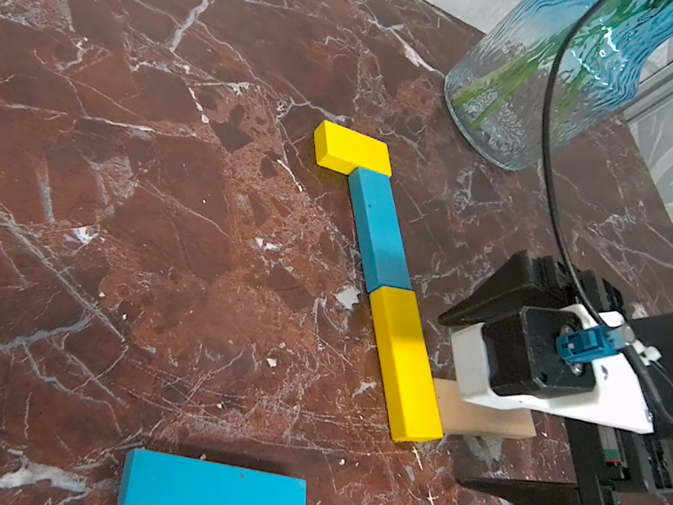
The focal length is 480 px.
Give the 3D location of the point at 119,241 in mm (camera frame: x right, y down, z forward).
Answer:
(-119, -6, 247)

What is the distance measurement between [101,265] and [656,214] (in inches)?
28.18

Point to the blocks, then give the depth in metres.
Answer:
(404,368), 0.316 metres

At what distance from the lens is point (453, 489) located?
320mm

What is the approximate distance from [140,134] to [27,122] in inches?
2.54

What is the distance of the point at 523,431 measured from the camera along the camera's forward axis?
360mm

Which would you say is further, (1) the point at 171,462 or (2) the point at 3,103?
(2) the point at 3,103

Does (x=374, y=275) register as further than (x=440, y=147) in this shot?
No

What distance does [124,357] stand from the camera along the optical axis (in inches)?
8.84

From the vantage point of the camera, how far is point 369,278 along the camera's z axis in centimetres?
34.2

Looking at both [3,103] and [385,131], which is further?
[385,131]

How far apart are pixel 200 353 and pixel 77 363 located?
2.50 inches

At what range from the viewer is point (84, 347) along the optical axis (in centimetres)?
21.4

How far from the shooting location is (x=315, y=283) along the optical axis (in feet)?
1.049

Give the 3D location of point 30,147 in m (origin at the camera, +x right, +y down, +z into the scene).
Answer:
(-0.166, -0.054, 0.236)

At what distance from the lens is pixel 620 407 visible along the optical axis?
242 millimetres

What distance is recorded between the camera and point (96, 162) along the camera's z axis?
257 mm

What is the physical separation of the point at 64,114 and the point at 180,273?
4.36 inches
